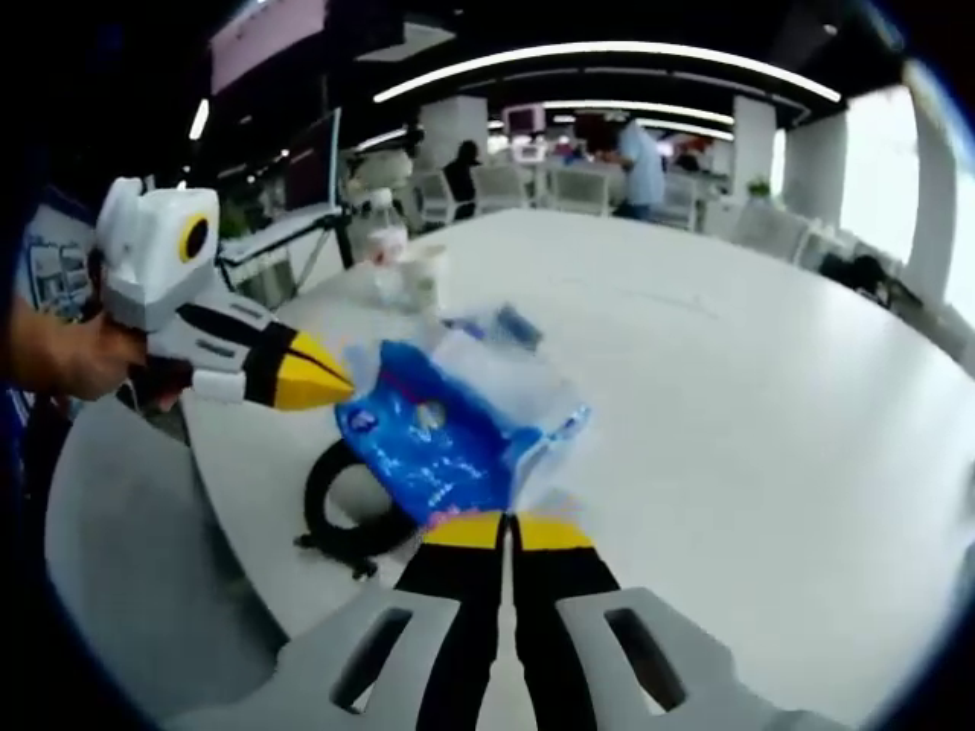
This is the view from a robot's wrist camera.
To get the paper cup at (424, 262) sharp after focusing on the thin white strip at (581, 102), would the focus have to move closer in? Yes
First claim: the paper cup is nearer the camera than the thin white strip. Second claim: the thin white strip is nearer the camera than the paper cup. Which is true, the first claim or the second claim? The first claim
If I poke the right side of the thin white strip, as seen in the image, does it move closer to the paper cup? Yes
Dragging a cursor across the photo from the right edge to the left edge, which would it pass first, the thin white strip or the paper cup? The thin white strip
